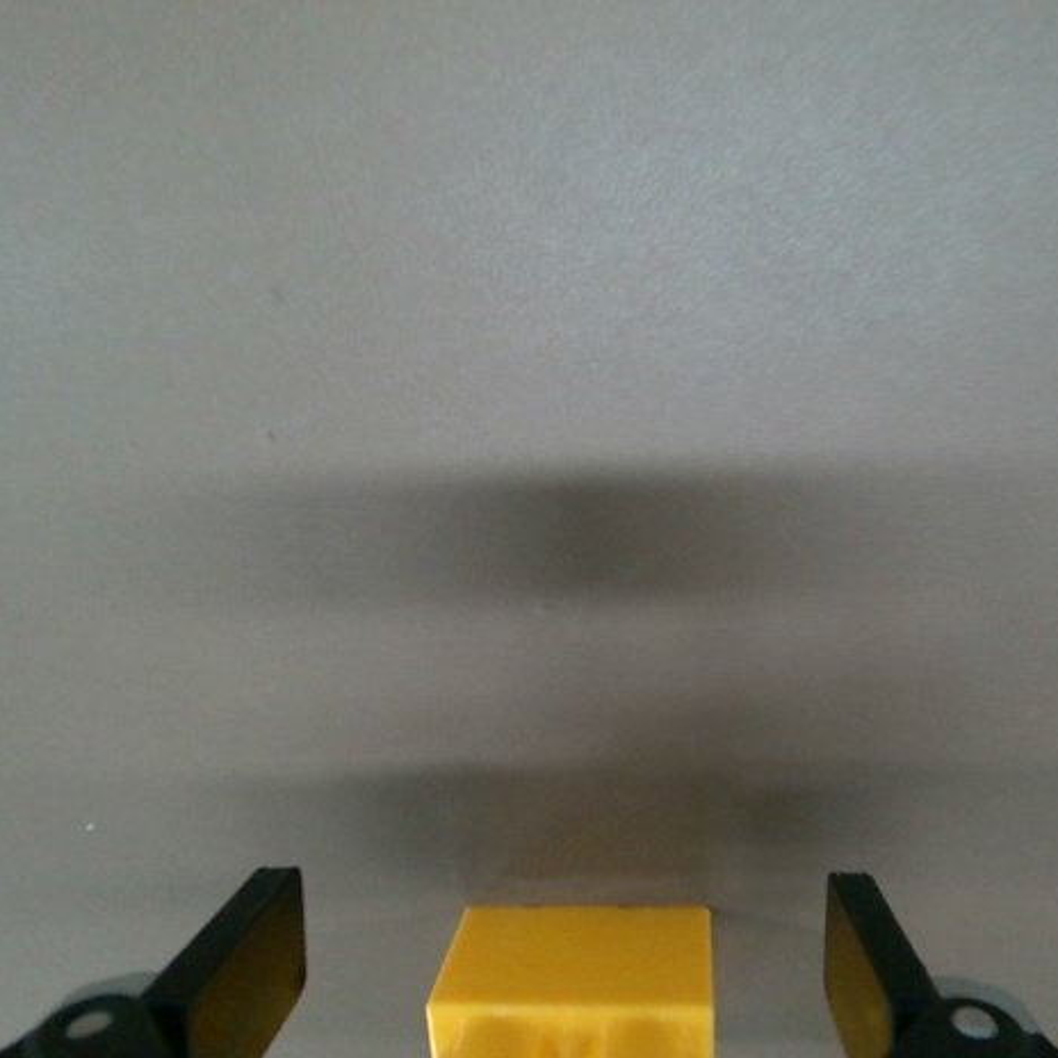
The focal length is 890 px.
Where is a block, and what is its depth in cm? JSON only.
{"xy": [575, 995], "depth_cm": 19.0}
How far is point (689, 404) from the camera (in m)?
0.195
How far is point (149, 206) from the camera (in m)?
0.191
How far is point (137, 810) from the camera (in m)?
0.222
